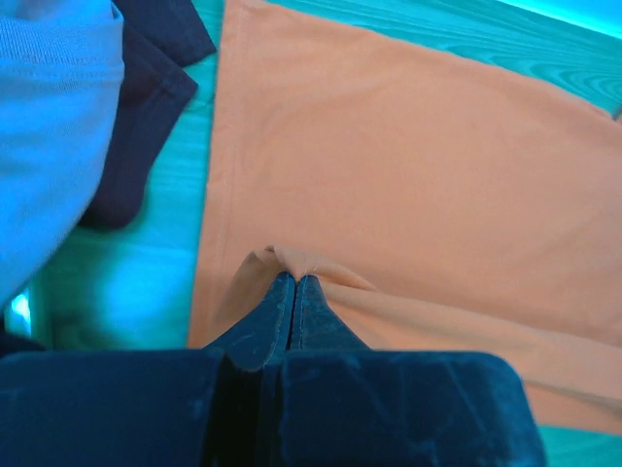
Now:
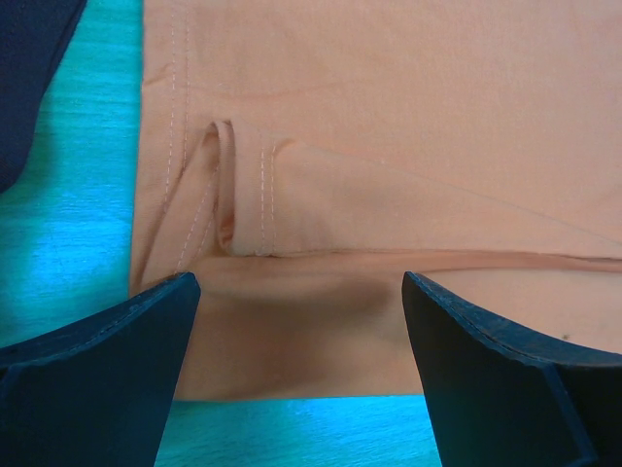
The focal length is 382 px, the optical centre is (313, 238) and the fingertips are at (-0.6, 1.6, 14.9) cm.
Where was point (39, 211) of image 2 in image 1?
[138, 240]
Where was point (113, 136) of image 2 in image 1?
[185, 197]
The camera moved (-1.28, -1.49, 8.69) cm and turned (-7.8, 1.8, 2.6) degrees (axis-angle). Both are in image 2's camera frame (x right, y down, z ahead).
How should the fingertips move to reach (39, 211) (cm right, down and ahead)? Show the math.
Match in image 1: (138, 240)
Lens distortion: small
Without the rotation = (138, 240) rotated by (7.8, -1.8, -2.6) degrees = (121, 196)
Shift in x = 121 - 39 = 82 px
Pixels from centre = 121 - 313 = -192 px
Depth = (focal length * move right - pixels from centre * move ahead) / shift = (382 * (-1.28) - (-192) * 8.69) / 82 = (-488.96 - (-1668.48)) / 82 = 1179.52 / 82 = 14.4 cm
Right of the camera ~ -10.5 cm
Down from the camera ~ -1.0 cm
Offset = (right, down, depth) - fingertips = (-10.5, -1.0, 14.4) - (-0.6, 1.6, 14.9) = (-9.9, -2.6, -0.5) cm
Between the fingers? no
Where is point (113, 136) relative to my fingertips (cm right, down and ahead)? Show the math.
Match in image 1: (185, 197)
Lens distortion: small
Without the rotation = (185, 197) rotated by (7.8, -1.8, -2.6) degrees = (165, 149)
Shift in x = 165 - 113 = 52 px
Pixels from centre = 165 - 313 = -148 px
Depth = (focal length * move right - pixels from centre * move ahead) / shift = (382 * (-1.28) - (-148) * 8.69) / 52 = (-488.96 - (-1286.12)) / 52 = 797.16 / 52 = 15.3 cm
Right of the camera ~ -8.1 cm
Down from the camera ~ -4.2 cm
Offset = (right, down, depth) - fingertips = (-8.1, -4.2, 15.3) - (-0.6, 1.6, 14.9) = (-7.5, -5.8, 0.4) cm
Between the fingers? no
